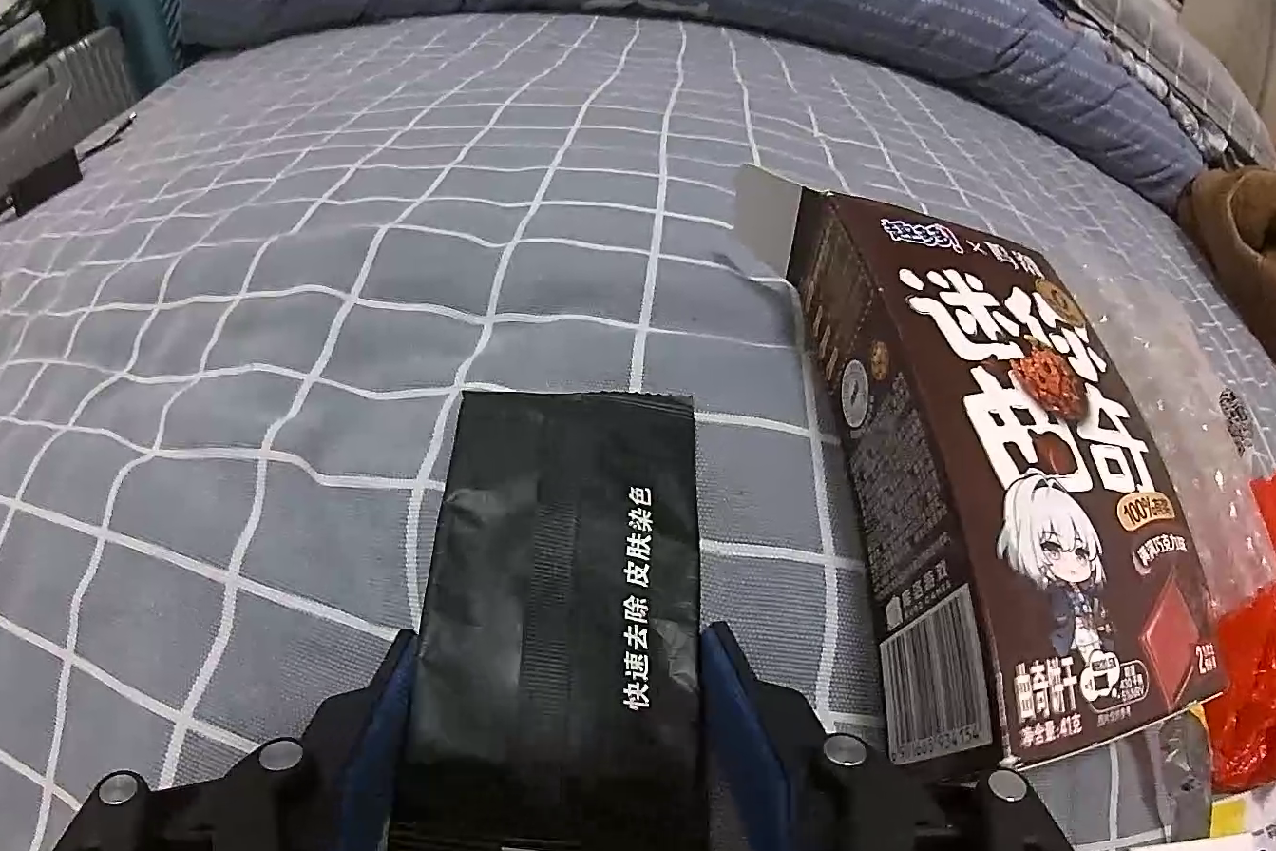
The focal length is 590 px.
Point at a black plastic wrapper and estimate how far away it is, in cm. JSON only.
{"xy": [557, 756], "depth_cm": 9.8}
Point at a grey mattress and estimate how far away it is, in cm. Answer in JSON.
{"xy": [140, 519], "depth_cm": 12.8}
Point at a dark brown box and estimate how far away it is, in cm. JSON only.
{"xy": [1037, 580], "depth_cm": 7.6}
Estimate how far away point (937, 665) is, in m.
0.088
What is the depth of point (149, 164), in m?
0.299
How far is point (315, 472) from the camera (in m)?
0.138
